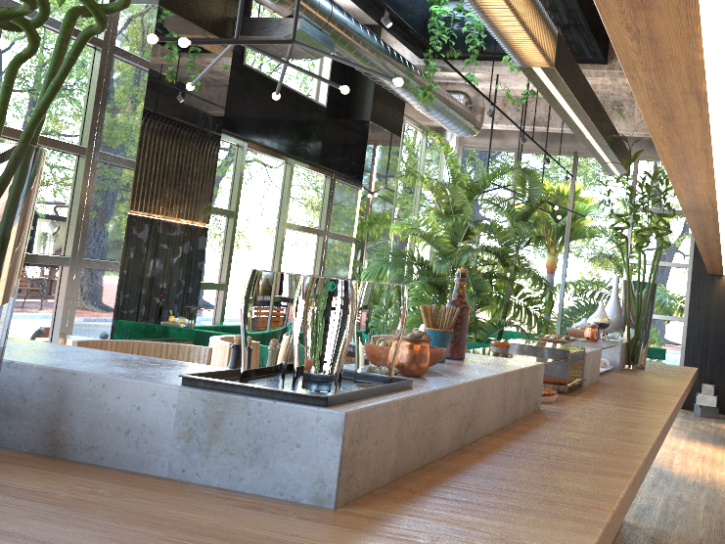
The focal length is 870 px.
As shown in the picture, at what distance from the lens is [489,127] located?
43.9ft

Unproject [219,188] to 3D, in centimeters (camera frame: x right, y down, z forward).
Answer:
(-133, -80, 843)

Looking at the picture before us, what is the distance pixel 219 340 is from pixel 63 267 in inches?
144

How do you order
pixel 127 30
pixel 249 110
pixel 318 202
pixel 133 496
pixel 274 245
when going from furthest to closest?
1. pixel 318 202
2. pixel 274 245
3. pixel 249 110
4. pixel 127 30
5. pixel 133 496

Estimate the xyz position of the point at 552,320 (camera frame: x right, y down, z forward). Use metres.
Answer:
(2.99, 0.77, 13.53)

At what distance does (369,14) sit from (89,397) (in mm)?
7589

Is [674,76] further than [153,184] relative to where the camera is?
No

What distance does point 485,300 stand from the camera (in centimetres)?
993

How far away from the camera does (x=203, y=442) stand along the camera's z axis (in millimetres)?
1507

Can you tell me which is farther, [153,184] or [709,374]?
[709,374]

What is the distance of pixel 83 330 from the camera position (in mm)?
6714

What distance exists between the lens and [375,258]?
1026 cm

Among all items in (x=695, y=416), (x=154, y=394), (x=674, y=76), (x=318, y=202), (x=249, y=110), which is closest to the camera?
(x=154, y=394)

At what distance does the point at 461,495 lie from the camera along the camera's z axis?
1557 mm

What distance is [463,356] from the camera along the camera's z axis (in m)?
2.61

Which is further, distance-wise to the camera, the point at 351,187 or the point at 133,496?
the point at 351,187

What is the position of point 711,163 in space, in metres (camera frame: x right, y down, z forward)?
(1.41, -0.44, 3.36)

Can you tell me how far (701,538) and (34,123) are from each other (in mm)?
5123

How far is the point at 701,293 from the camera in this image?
1242 cm

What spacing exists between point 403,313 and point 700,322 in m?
11.8

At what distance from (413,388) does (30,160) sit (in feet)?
2.69

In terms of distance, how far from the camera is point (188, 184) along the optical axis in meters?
7.24

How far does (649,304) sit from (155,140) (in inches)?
154
